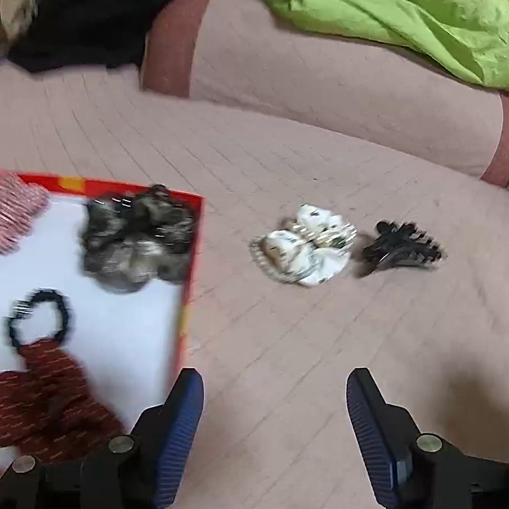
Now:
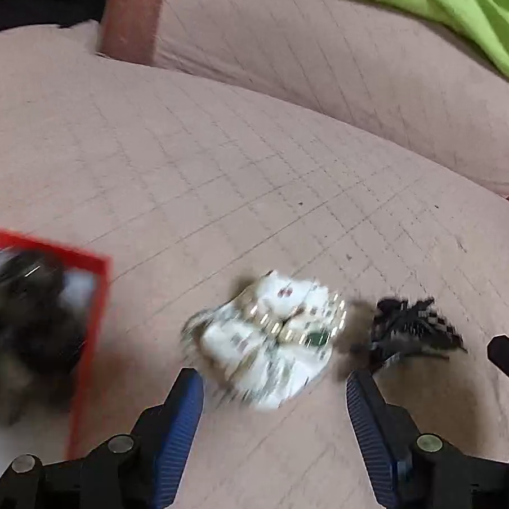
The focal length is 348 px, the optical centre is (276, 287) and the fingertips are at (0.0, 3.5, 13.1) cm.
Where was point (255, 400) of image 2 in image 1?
[304, 277]
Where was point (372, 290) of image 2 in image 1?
[372, 228]
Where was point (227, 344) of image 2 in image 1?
[283, 240]
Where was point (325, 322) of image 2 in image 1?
[342, 233]
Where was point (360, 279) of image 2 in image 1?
[362, 221]
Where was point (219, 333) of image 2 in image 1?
[276, 236]
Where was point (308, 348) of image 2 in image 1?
[333, 249]
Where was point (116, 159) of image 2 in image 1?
[184, 155]
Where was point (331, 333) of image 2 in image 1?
[346, 241]
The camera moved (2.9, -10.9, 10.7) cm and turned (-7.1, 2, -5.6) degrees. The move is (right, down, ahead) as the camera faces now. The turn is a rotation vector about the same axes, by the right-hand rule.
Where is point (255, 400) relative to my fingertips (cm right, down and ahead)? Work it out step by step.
Same point in image 1: (304, 277)
Lens distortion: small
Corrected for the turn = (304, 277) rotated by (7.1, -2, 5.6) degrees = (295, 236)
Disparity in y = 236 − 400 = -164 px
Pixels from centre = 236 − 287 = -51 px
Depth = (focal length × move down − pixels from centre × move ahead) / disparity = (348 × (-10.9) − (-51) × 10.7) / (-164) = (-3793.2 − (-545.7)) / (-164) = -3247.5 / (-164) = 19.8 cm
Right of the camera ≈ -1.2 cm
Down from the camera ≈ 6.7 cm
Offset = (right, down, depth) − fingertips = (-1.2, 6.7, 19.8) − (0.0, 3.5, 13.1) = (-1.2, 3.2, 6.7) cm
Would the fingertips close on that exact spot? no
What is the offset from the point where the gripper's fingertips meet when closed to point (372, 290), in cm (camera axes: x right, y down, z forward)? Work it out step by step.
Same point in image 1: (372, 228)
Lens distortion: small
Corrected for the turn = (372, 228) rotated by (7.1, -2, 5.6) degrees = (369, 193)
Disparity in y = 193 − 290 = -97 px
Pixels from centre = 193 − 287 = -94 px
Depth = (focal length × move down − pixels from centre × move ahead) / disparity = (348 × (-10.9) − (-94) × 10.7) / (-97) = (-3793.2 − (-1005.8)) / (-97) = -2787.4 / (-97) = 28.7 cm
Right of the camera ≈ 8.1 cm
Down from the camera ≈ 0.3 cm
Offset = (right, down, depth) − fingertips = (8.1, 0.3, 28.7) − (0.0, 3.5, 13.1) = (8.1, -3.2, 15.6) cm
Would the fingertips close on that exact spot? no
